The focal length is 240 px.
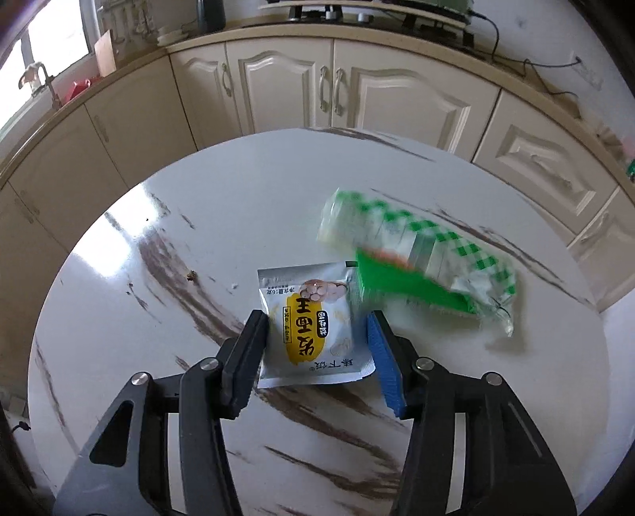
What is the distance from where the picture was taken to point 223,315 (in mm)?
130

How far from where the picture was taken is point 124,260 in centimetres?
15.0

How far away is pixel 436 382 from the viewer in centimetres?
6.6

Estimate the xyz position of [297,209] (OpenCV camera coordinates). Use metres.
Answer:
(-0.013, -0.031, 0.172)

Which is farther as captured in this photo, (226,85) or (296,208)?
(226,85)

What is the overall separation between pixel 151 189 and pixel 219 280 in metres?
0.136

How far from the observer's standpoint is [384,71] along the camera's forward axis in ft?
1.559

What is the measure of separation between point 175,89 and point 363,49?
0.992 metres

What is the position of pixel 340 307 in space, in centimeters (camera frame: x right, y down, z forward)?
(1.3, 2.7, 11.9)

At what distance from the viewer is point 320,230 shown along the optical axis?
0.161m

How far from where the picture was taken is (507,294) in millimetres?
123

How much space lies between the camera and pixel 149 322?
0.125 m

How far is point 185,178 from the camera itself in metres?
0.197

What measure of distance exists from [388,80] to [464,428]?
26.76 inches

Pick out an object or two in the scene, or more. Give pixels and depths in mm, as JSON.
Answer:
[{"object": "green-checked plastic bag", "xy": [421, 262], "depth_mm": 129}]

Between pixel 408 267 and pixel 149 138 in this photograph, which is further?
pixel 149 138

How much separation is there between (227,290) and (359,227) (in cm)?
8.8

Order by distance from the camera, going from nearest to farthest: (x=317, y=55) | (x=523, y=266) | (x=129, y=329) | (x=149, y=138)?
(x=129, y=329) → (x=523, y=266) → (x=317, y=55) → (x=149, y=138)
